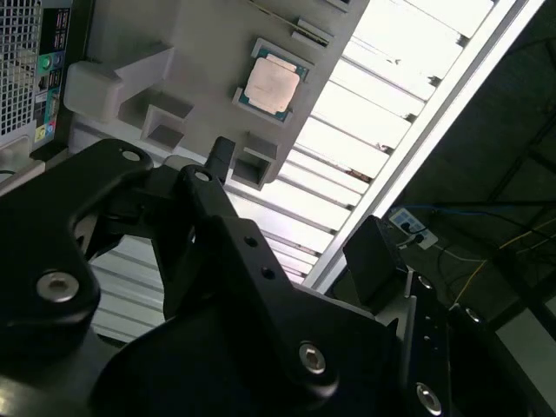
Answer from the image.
<question>Which is nearer to the camera, would you say: the surface at [157, 155] or the surface at [310, 245]?</question>
<answer>The nearer one is the surface at [157, 155].</answer>
<question>Which is nearer to the camera, would you say: the surface at [122, 301] or the surface at [161, 172]?</question>
<answer>The nearer one is the surface at [161, 172].</answer>
<question>Which is nearer to the camera, would you say: the surface at [27, 45] or the surface at [245, 213]?</question>
<answer>The nearer one is the surface at [27, 45].</answer>
<question>Work out how far the surface at [433, 356] is from the camera's viewpoint. No need to be exact.</question>
<answer>About 8 centimetres.</answer>
